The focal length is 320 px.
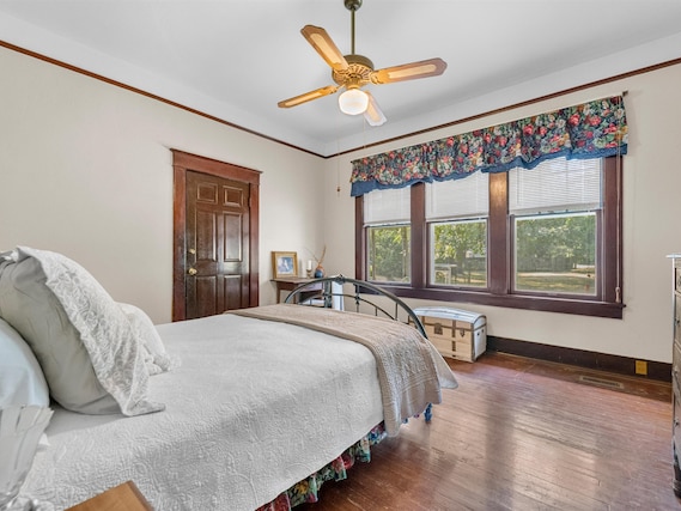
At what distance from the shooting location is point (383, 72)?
7.01 ft

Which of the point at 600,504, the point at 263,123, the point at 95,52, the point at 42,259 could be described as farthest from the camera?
the point at 263,123

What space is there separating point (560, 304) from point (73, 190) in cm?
458

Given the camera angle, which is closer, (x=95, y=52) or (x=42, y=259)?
(x=42, y=259)

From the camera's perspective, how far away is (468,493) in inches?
57.7

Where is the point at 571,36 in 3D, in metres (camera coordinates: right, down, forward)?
(1.89, -1.79, 2.57)

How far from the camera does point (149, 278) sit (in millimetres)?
3170

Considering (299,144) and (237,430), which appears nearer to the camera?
(237,430)

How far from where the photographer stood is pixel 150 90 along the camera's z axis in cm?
315

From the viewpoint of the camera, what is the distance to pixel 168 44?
8.91 feet

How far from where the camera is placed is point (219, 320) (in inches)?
88.0

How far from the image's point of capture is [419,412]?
5.59ft

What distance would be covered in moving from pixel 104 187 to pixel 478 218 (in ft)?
12.5

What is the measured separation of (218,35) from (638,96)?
3.60 m

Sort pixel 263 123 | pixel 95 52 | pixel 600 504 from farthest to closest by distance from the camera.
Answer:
pixel 263 123 → pixel 95 52 → pixel 600 504

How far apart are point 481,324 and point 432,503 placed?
2314 millimetres

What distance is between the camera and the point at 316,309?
2424 mm

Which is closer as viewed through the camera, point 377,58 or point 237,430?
point 237,430

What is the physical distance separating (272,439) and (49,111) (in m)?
3.19

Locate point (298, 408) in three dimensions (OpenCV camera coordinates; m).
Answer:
(-0.15, 0.56, 1.16)

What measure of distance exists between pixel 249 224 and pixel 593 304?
3.77m

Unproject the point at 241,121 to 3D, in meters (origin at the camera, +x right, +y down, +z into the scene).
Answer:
(-1.21, -1.64, 3.90)

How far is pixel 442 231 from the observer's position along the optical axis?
4.00 metres
